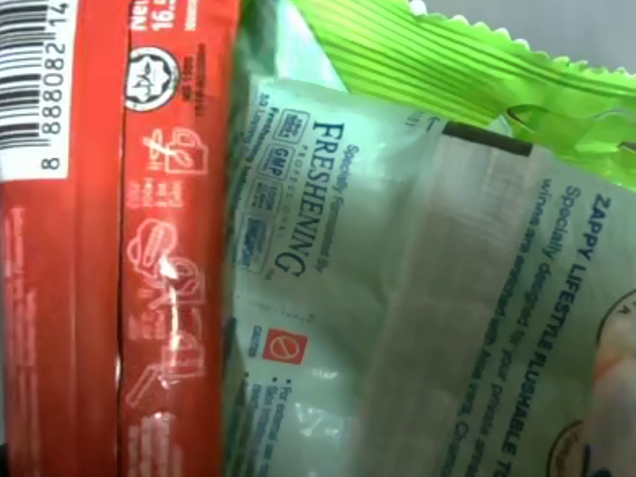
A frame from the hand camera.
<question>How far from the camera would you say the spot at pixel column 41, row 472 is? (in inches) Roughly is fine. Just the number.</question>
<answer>3</answer>
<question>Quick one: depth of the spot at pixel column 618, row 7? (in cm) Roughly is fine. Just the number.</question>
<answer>10</answer>
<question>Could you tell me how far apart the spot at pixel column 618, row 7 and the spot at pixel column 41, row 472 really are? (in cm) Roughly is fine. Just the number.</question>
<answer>12</answer>
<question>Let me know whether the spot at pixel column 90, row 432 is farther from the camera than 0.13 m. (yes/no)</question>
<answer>No</answer>
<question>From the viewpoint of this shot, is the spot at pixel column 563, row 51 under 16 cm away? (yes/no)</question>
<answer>Yes</answer>
